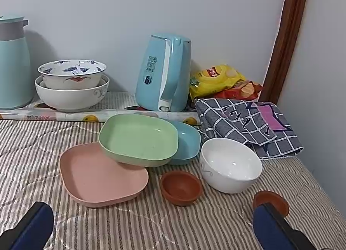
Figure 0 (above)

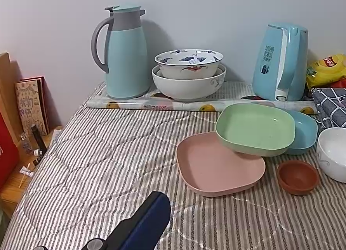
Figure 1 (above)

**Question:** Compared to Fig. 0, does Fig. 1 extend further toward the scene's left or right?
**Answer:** left

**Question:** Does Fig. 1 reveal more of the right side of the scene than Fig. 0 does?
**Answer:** no

